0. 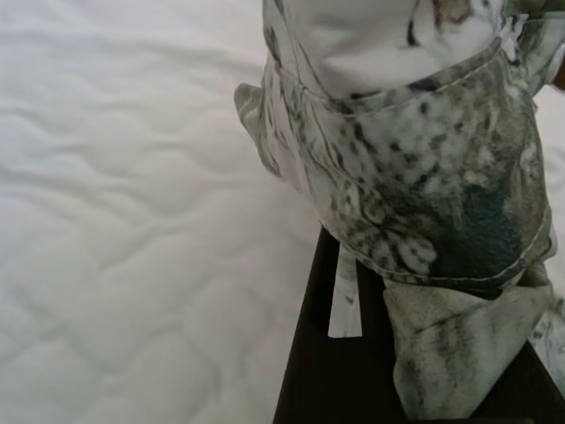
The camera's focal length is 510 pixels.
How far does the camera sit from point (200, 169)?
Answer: 0.497 m.
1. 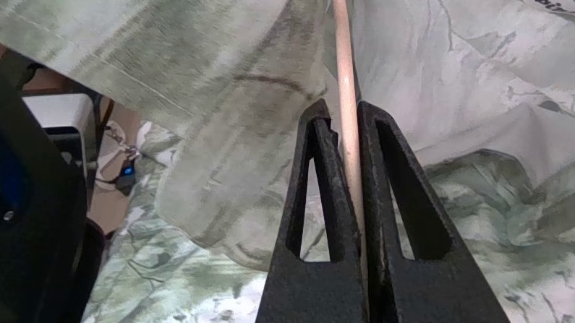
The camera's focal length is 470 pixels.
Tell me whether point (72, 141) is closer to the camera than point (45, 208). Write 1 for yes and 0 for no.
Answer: 0
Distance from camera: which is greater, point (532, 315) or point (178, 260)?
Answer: Point (178, 260).
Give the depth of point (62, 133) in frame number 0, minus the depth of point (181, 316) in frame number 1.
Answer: 0.191 m.
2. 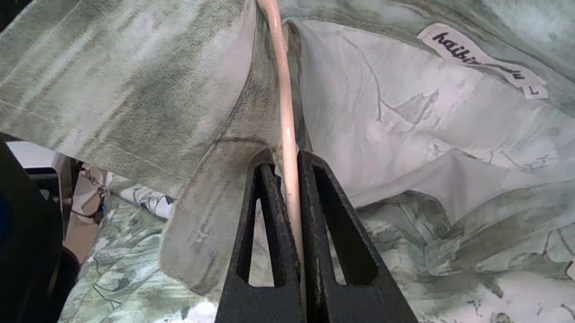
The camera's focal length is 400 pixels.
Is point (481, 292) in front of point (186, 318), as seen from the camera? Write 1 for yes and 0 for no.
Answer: 1
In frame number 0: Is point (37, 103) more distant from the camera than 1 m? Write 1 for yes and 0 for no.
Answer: 0
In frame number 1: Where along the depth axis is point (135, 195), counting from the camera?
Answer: 0.447 m.
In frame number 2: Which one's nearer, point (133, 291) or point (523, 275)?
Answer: Point (523, 275).
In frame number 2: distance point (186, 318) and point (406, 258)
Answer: 0.160 m.
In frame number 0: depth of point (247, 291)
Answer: 0.447 m.
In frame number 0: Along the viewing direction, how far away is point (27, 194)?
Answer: 0.477 m.
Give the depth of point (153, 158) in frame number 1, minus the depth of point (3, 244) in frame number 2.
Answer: 0.094 m.
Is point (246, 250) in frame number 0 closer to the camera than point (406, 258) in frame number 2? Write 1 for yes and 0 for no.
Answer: 0
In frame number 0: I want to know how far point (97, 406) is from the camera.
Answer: 0.414 m.
